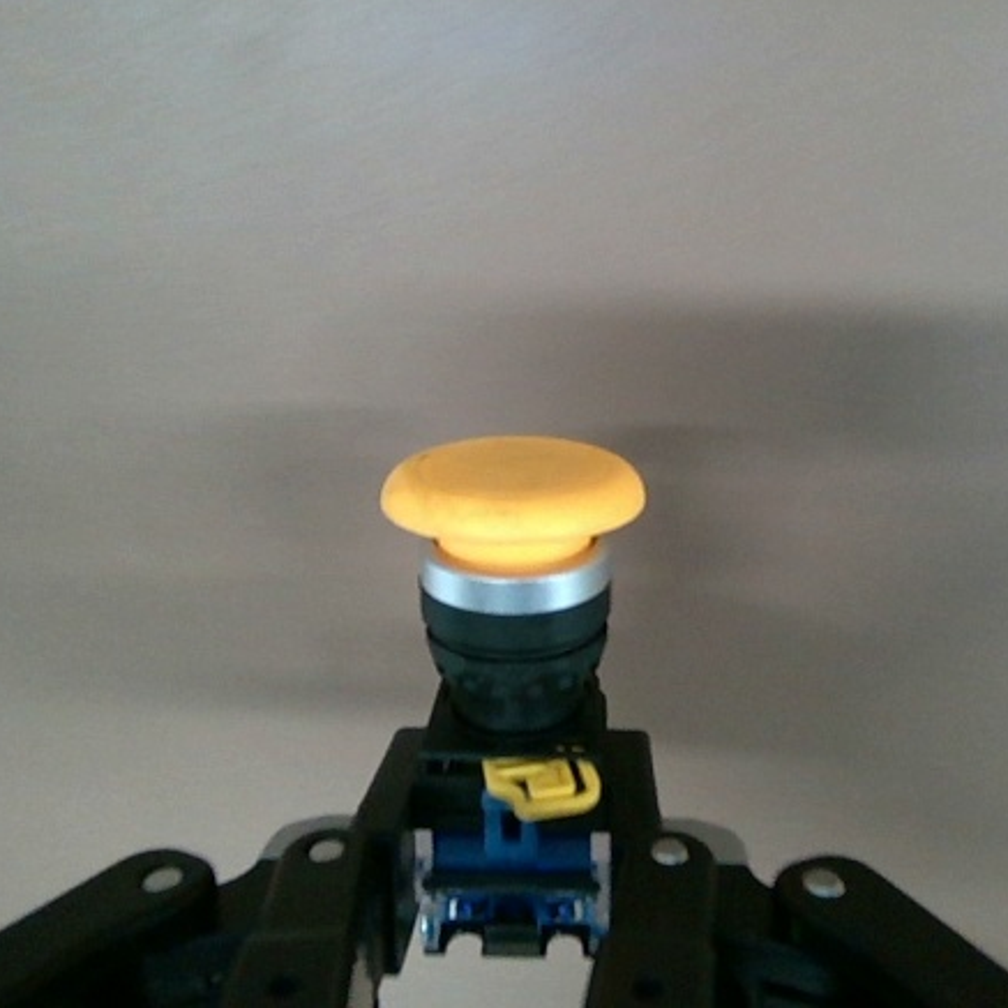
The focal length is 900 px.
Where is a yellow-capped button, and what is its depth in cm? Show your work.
Location: (510, 501)
Endpoints: (384, 505), (642, 505)
Size in pixels = 642 − 384 = 258 px
Real size ≈ 3.9 cm
Distance from the camera = focal length × real size ÷ size in pixels = 900 × 3.9 ÷ 258 = 13.6 cm
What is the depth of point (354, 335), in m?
0.202
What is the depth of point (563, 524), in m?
0.130
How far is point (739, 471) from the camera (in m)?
0.209
